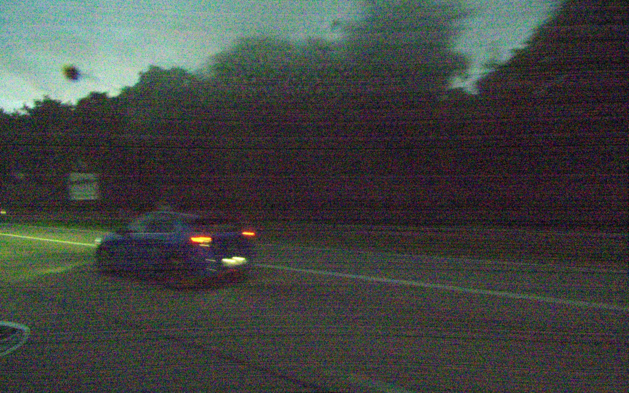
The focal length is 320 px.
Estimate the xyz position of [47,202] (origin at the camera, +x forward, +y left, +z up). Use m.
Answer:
(45.45, 37.72, 0.04)

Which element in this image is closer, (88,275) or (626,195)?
(88,275)

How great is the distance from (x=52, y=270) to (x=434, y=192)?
78.0 ft

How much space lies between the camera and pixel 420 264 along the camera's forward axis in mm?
8365

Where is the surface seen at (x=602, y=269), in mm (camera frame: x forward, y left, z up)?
(7824, -7006, -1567)

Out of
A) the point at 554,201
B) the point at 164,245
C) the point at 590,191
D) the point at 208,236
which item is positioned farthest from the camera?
the point at 554,201

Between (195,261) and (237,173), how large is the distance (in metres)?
22.0

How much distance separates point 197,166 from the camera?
31.2 metres

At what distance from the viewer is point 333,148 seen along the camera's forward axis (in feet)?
67.6

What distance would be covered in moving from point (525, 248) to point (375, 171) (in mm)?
11177

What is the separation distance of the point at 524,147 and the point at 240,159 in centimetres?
2534

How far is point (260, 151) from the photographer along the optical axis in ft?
71.4

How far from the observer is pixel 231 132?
84.7ft

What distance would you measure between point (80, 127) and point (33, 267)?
41.9 meters

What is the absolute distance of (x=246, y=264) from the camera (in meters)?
5.23

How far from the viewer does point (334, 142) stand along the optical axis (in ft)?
68.5

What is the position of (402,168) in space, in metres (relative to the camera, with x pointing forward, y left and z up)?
(24.85, -6.77, 2.56)

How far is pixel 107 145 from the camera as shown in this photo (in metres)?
36.2

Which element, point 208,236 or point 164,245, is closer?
point 208,236

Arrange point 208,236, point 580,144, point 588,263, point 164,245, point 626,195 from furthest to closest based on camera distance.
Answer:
point 580,144
point 626,195
point 588,263
point 164,245
point 208,236

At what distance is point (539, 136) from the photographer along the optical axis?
1063 inches

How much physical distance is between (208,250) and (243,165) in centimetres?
1844

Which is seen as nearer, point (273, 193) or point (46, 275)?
point (46, 275)
